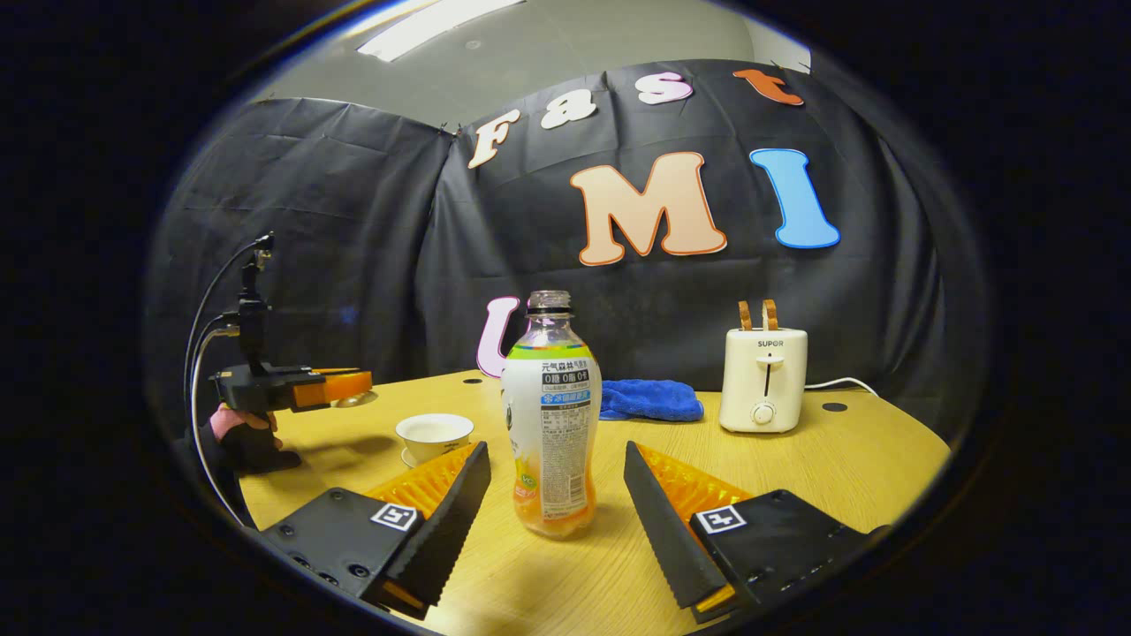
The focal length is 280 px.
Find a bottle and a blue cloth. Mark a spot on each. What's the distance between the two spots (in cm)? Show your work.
Bottle: pixel (551, 374), depth ≈ 16.6 cm
Blue cloth: pixel (633, 398), depth ≈ 53.2 cm
Difference across the image ≈ 19.5 cm
Depth difference = 53.2 − 16.6 = 36.6 cm
Distance = √(difference across the image² + depth difference²) = √(19.5² + 36.6²) = 41.5 cm
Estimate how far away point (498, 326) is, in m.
0.981
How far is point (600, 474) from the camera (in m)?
0.294
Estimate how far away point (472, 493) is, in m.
0.106
